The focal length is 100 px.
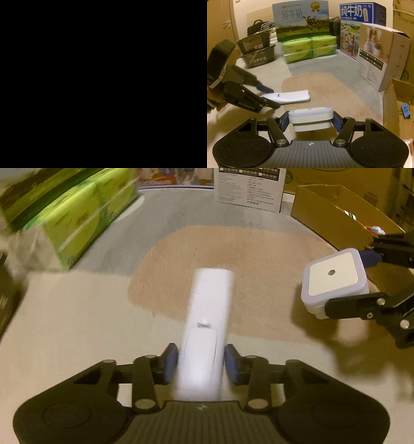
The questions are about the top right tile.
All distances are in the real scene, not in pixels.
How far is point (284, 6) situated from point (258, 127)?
47.5cm

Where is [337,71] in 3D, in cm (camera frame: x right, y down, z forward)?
(9.8, -4.8, 35.8)

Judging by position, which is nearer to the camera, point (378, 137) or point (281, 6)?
point (378, 137)

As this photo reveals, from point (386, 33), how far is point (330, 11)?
1630mm

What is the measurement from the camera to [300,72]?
36.6 cm

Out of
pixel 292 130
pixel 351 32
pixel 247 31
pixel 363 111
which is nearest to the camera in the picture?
pixel 292 130

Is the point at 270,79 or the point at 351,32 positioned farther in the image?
the point at 351,32

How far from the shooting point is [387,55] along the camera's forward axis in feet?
0.619

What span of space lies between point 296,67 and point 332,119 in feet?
1.037

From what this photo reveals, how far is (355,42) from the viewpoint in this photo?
0.393 meters

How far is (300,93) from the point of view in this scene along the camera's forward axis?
0.258 metres

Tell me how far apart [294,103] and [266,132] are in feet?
0.336

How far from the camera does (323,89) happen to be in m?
0.282

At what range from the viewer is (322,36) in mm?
455

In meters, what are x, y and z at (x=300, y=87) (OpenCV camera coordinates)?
(-0.030, 0.011, 0.294)

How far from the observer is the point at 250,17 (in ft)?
3.444

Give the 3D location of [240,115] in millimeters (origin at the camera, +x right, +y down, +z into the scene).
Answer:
(-193, 83, 217)

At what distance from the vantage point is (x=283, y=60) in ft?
1.571

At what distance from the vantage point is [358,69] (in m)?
0.330

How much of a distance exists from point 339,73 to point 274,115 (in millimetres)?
249

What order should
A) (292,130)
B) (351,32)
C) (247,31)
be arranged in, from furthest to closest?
(247,31) > (351,32) > (292,130)

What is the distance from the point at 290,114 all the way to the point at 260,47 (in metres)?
0.451

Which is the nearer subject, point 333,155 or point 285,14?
point 333,155
